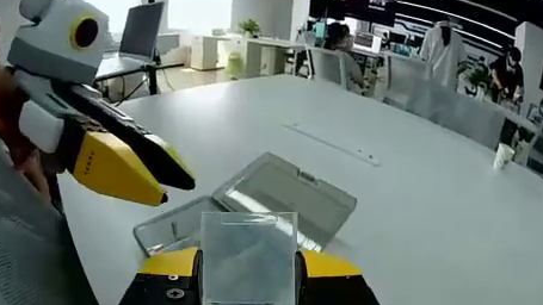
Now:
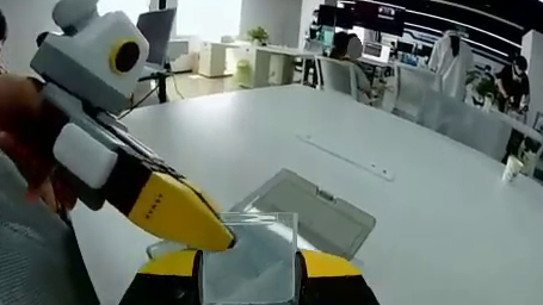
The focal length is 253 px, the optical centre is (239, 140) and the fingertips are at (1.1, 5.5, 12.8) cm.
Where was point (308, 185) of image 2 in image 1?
[290, 166]
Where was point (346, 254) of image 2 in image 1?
[327, 234]
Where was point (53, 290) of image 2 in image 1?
[47, 281]
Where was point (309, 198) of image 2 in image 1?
[291, 179]
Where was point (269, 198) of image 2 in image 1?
[253, 182]
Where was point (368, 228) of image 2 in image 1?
[349, 208]
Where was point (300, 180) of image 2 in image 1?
[282, 162]
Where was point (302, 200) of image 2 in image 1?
[285, 182]
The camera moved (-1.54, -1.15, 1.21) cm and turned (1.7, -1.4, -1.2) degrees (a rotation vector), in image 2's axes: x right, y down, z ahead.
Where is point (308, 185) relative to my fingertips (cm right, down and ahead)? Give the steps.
Match in image 1: (290, 166)
Lens distortion: too large to triangulate
Estimated depth ≈ 34.9 cm
Right of the camera ≈ 9.9 cm
Down from the camera ≈ 6.4 cm
From the fingertips = (right, down, depth) - fingertips = (9.9, 6.4, 34.9) - (1.1, 5.5, 12.8) = (8.8, 0.9, 22.1) cm
If I closed now, would that point be between the fingertips? no
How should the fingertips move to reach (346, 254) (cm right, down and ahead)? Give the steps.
Match in image 1: (327, 234)
Lens distortion: too large to triangulate
Estimated depth ≈ 25.5 cm
Right of the camera ≈ 12.5 cm
Down from the camera ≈ 13.3 cm
From the fingertips = (right, down, depth) - fingertips = (12.5, 13.3, 25.5) - (1.1, 5.5, 12.8) = (11.4, 7.8, 12.7) cm
If I closed now, would that point be between the fingertips? no
